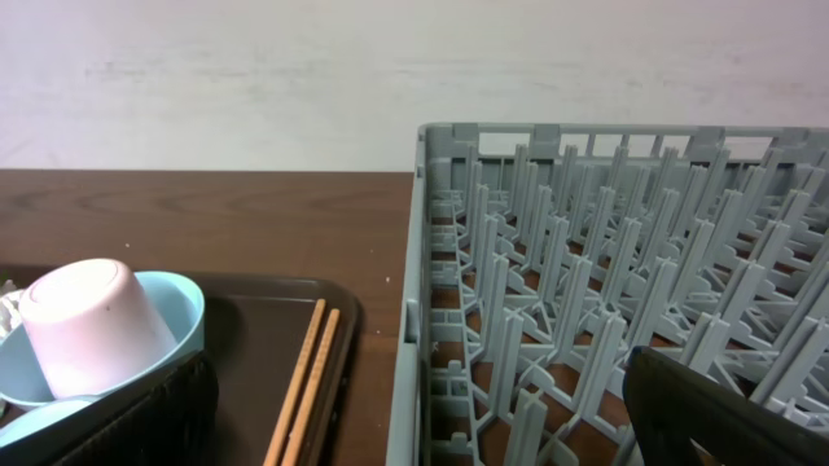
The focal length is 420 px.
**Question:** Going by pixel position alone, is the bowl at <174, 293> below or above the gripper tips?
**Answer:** above

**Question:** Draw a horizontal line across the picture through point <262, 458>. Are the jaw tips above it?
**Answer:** yes

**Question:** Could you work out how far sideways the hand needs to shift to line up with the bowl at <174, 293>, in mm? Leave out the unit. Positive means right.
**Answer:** -180

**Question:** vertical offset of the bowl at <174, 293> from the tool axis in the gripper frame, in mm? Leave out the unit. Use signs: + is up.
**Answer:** -102

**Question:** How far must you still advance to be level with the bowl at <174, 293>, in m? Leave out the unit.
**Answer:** 0.195

